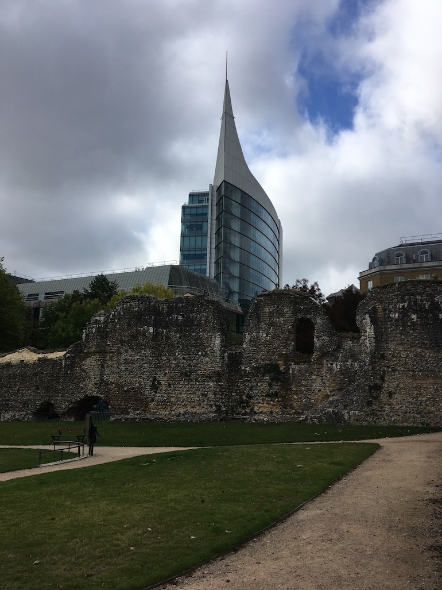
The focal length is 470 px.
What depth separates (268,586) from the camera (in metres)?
6.31

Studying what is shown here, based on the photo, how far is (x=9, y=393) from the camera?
30.4 meters

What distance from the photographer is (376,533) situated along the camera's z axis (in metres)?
7.95

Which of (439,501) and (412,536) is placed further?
(439,501)

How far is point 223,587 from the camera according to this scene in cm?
629

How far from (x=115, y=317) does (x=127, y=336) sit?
1.52m

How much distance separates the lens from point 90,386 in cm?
2834

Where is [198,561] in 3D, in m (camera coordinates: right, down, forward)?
(-0.34, 3.99, 7.05)

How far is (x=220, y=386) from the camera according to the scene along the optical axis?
83.4 ft

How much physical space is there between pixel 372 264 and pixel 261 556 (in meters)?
63.4

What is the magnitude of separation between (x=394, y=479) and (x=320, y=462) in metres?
2.27

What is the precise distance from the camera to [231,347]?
85.3ft

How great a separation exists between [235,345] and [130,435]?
7.62m

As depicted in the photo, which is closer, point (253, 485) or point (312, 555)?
point (312, 555)

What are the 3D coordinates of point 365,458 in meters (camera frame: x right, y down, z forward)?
(4.34, 4.92, 14.16)

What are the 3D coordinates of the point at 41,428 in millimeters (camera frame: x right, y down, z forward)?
(-9739, 7207, 25469)

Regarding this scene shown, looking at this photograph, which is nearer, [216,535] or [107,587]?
[107,587]

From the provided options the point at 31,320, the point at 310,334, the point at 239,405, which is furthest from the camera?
the point at 31,320

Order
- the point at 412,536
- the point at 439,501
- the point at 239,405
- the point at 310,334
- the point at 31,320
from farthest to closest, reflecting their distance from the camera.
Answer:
1. the point at 31,320
2. the point at 310,334
3. the point at 239,405
4. the point at 439,501
5. the point at 412,536

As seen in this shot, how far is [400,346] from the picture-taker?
74.3ft

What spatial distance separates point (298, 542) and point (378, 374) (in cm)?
1626

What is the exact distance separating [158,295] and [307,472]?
3991cm

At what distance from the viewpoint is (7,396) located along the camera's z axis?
30.4 m
